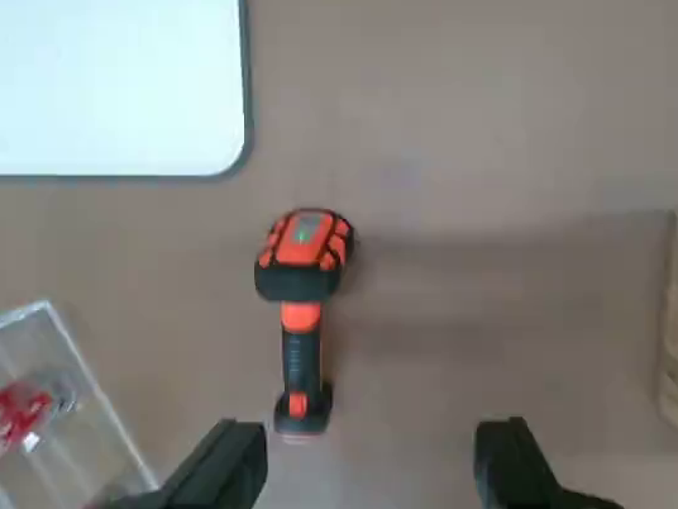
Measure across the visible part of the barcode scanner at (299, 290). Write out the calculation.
Real size: about 19.8 cm
Edge pixels: (279, 432), (311, 209)
Size in the image = sqrt((311 - 279)^2 + (432 - 209)^2) = 225 px
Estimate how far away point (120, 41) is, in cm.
43.3
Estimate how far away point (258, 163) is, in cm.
45.3
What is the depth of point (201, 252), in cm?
46.9
